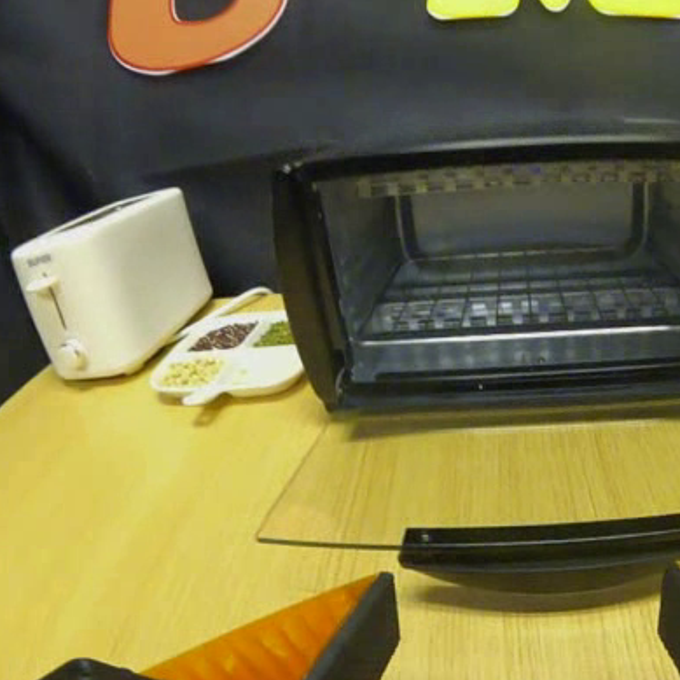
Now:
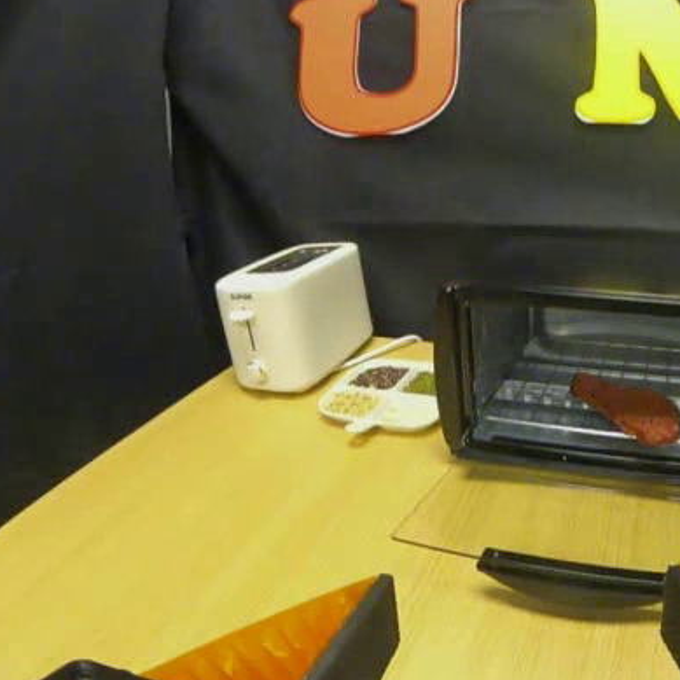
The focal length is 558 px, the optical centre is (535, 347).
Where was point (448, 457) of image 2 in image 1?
[322, 415]
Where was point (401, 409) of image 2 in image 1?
[253, 369]
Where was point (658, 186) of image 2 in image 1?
[528, 81]
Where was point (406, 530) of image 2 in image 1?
[279, 523]
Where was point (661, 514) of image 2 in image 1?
[628, 439]
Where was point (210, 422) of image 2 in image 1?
[31, 427]
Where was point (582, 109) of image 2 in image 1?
[435, 5]
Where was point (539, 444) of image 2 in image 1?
[441, 374]
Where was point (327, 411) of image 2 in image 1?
[163, 387]
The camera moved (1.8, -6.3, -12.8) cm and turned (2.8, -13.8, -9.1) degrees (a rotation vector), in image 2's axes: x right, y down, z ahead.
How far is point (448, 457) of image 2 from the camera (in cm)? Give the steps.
Match in image 1: (322, 415)
Lens distortion: too large to triangulate
Estimated depth ≈ 51.2 cm
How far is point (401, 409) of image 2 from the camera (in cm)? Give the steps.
Match in image 1: (253, 369)
Lens distortion: too large to triangulate
Estimated depth ≈ 56.6 cm
